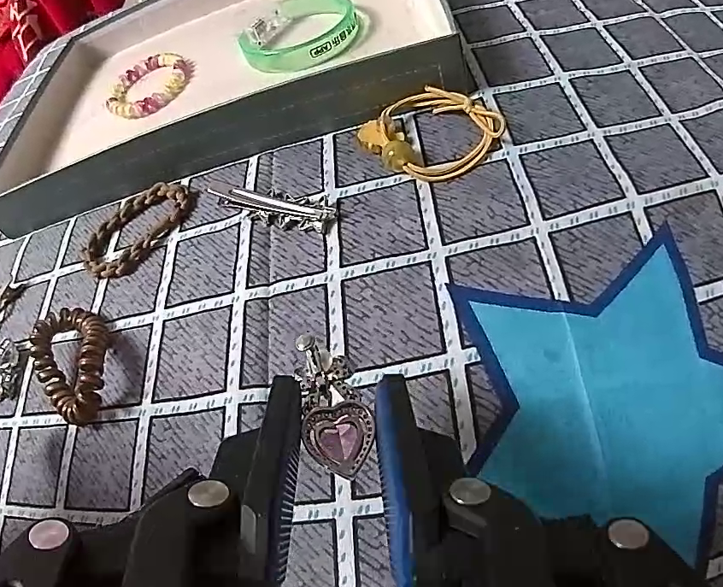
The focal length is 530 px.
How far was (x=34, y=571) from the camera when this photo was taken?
0.054 m

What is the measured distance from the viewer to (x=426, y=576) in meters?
0.067

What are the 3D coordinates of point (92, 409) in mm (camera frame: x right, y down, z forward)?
(-104, 47, 183)

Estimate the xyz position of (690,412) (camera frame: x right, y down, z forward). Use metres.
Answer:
(0.101, 0.037, 0.135)

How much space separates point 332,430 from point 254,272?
100 millimetres

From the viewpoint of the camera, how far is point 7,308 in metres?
0.246

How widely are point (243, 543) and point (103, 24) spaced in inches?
17.40

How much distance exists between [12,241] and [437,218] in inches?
10.42

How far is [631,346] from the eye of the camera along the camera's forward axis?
15.2 centimetres

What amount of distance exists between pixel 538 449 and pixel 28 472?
20.1 centimetres

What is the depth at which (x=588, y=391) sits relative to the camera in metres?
0.149

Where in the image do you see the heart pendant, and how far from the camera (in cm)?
(338, 437), 12.5 cm

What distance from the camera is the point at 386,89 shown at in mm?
225

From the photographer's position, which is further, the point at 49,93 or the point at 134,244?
the point at 49,93

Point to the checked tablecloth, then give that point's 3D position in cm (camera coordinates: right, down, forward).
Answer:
(646, 123), at (12.6, -7.2, 19.7)

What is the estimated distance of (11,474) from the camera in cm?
18.6

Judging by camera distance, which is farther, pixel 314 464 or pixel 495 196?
pixel 495 196

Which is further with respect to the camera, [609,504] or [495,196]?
[495,196]

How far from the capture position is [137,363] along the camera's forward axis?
0.201 meters
